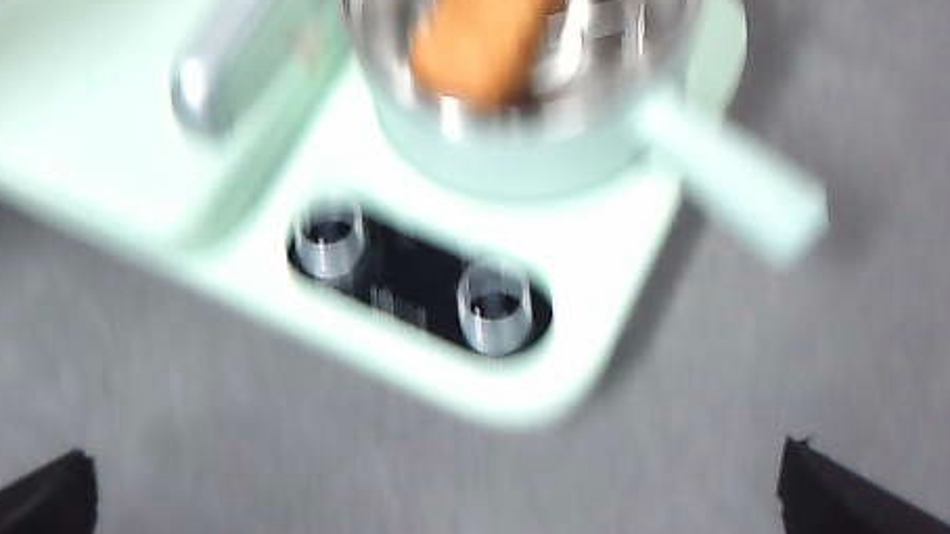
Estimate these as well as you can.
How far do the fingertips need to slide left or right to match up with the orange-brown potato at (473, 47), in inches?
0.6 right
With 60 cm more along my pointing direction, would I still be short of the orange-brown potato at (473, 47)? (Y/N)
N
